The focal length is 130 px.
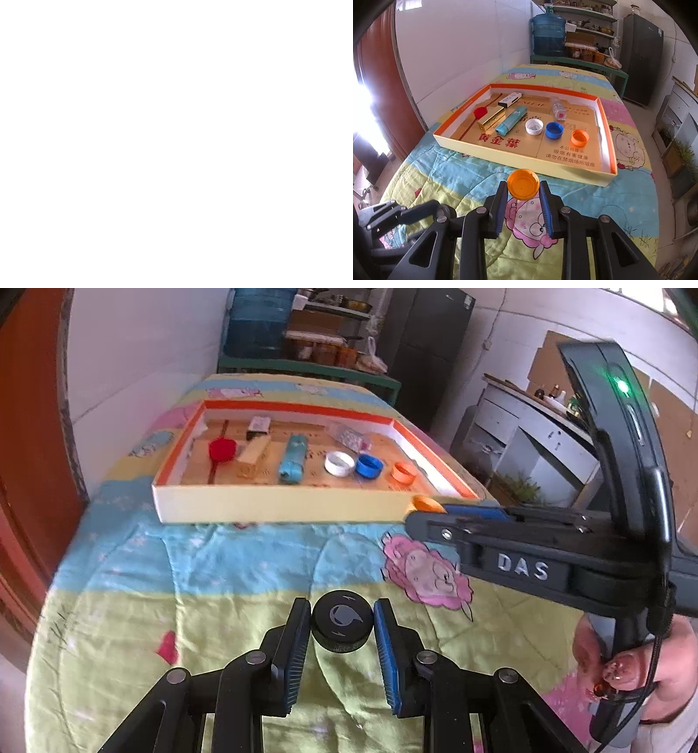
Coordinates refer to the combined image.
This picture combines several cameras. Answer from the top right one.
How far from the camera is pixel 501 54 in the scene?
491 millimetres

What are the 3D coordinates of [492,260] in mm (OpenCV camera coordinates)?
(-35, 123, 106)

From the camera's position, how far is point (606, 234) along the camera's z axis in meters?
0.05

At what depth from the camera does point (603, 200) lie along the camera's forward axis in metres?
0.15

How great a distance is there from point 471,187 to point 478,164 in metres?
0.04

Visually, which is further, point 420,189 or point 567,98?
point 567,98

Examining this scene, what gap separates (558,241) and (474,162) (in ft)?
0.53

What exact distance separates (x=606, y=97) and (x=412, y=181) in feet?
1.82

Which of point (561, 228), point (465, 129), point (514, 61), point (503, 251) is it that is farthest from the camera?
point (514, 61)

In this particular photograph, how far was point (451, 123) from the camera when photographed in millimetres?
242

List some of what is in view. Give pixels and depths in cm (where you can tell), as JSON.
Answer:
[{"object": "red cap", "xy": [480, 112], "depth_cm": 26.5}, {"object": "shallow orange-rimmed tray", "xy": [525, 159], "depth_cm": 16.2}, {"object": "blue water jug", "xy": [549, 34]}, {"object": "dark fridge", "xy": [643, 58]}, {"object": "teal lighter", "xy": [511, 121], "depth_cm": 23.8}, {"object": "gold box", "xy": [491, 119], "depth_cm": 24.3}]

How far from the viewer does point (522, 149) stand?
0.690 feet

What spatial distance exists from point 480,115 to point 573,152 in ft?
0.65

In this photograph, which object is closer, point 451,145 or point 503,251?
point 503,251

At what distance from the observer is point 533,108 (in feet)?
0.93

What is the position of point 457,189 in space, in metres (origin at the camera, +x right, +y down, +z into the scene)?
(-0.095, 0.056, 0.166)

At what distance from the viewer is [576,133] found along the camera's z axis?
215 mm

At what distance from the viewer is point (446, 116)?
11.61 inches
